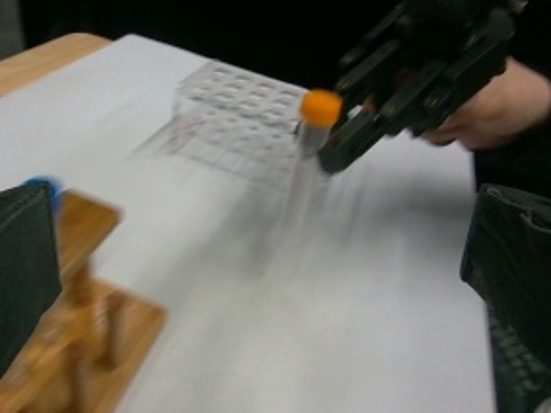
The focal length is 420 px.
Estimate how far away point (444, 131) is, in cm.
29.2
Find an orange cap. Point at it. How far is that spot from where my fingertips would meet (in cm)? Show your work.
Where the fingertips would meet: pixel (256, 211), depth ≈ 11.4 cm
Orange cap: pixel (322, 102), depth ≈ 22.7 cm
Ahead = object depth - fingertip depth = 22.7 - 11.4 = 11.3 cm
Right of the fingertips ≈ 4.5 cm
Down from the fingertips ≈ -5.1 cm
Straight-line distance = sqrt(ahead^2 + right^2 + down^2) = sqrt(11.3^2 + 4.5^2 + (-5.1)^2) = 13.2 cm
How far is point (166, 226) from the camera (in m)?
0.34
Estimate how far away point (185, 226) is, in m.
0.34
